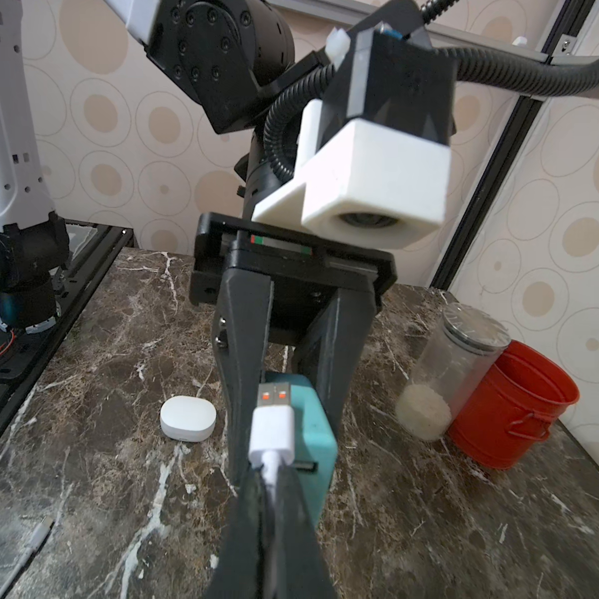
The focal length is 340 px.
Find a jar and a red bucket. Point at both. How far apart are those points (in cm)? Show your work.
Jar: pixel (468, 340), depth ~ 34.1 cm
Red bucket: pixel (525, 392), depth ~ 35.0 cm
Gap across the image ~ 8.3 cm
Depth gap = 35.0 - 34.1 = 0.9 cm
Straight-line distance = sqrt(gap across the image**2 + depth gap**2) = sqrt(8.3**2 + 0.9**2) = 8.3 cm
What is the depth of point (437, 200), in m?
0.086
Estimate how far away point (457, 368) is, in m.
0.364
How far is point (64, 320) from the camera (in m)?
0.469
